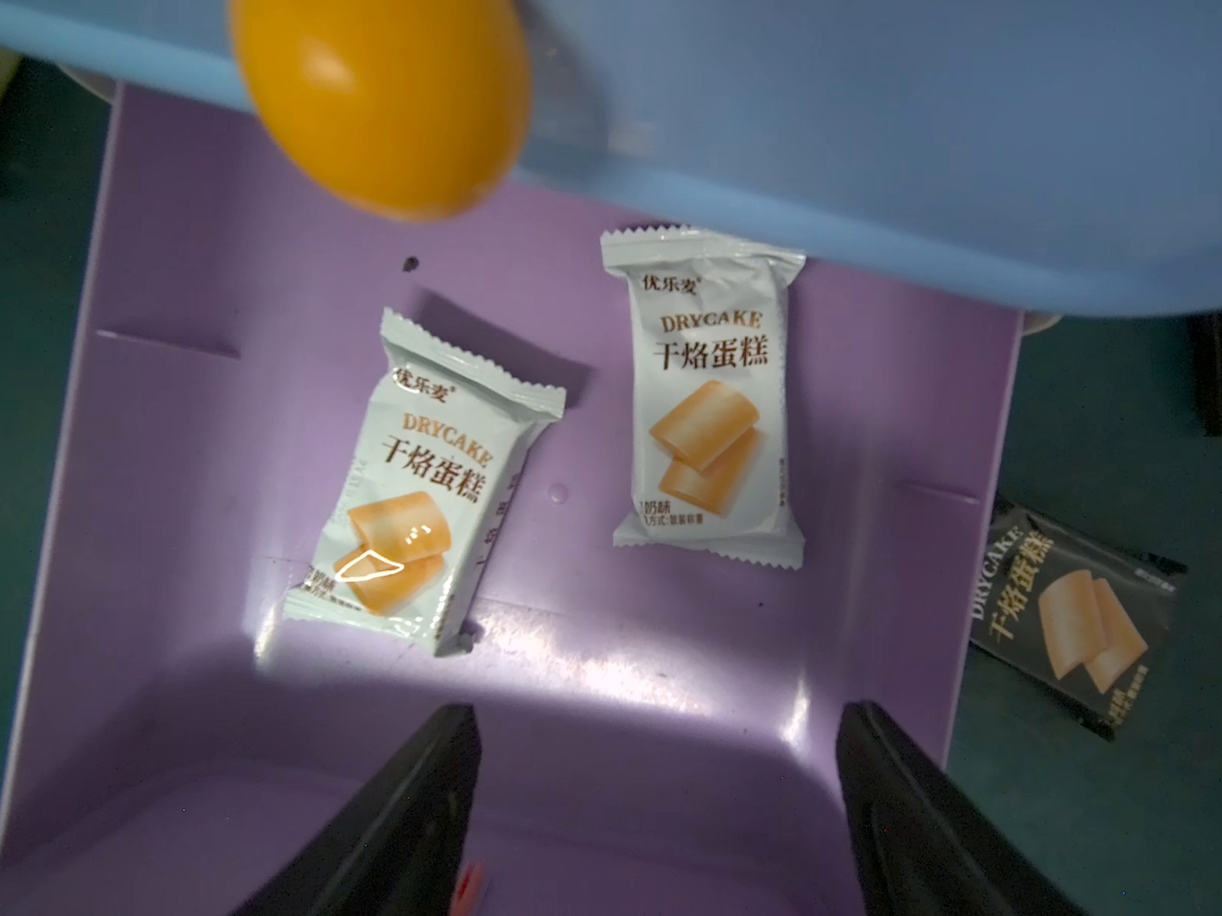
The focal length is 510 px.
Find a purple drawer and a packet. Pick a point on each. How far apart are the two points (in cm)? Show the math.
Purple drawer: at (658, 675), depth: about 16.2 cm
Packet: at (455, 420), depth: about 14.6 cm
Difference across the image: about 9.4 cm
Depth difference = 16.2 - 14.6 = 1.6 cm
Total distance = sqrt(difference across the image^2 + depth difference^2) = sqrt(9.4^2 + 1.6^2) = 9.5 cm
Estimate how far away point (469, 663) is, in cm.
16.3
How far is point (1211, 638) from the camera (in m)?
0.163
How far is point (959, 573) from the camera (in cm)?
12.6
